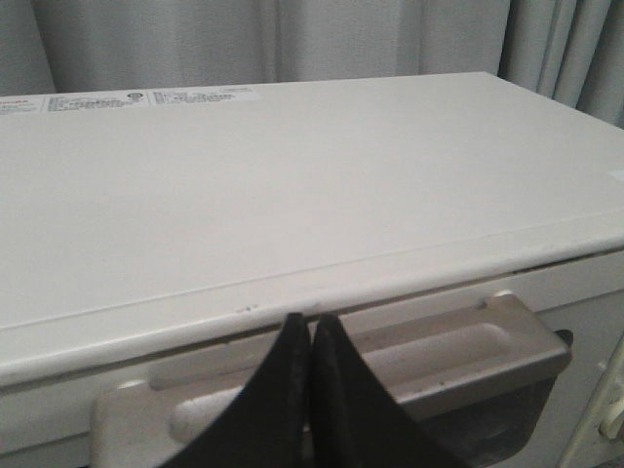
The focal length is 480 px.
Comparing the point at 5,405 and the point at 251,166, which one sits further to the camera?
the point at 251,166

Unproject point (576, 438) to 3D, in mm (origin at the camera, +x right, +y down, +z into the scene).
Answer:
(132, 112, 243)

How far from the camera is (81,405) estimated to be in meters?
0.116

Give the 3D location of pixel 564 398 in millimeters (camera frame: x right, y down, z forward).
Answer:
(116, 85, 224)

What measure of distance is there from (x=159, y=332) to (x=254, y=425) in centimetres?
5.2

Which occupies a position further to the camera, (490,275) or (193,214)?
(193,214)

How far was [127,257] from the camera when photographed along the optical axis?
0.145m

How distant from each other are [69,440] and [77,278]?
0.041 metres

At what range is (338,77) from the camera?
1.330 ft

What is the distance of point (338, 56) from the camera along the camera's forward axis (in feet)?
1.295

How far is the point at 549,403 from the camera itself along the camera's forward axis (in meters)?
0.224

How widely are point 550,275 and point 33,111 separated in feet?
0.873

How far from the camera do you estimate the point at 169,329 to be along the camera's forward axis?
0.114m

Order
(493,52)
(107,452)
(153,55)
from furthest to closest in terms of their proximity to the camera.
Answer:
(493,52) > (153,55) > (107,452)

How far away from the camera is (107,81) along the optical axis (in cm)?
36.2

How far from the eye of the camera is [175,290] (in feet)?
0.419

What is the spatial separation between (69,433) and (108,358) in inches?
1.03

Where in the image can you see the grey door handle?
(439,355)
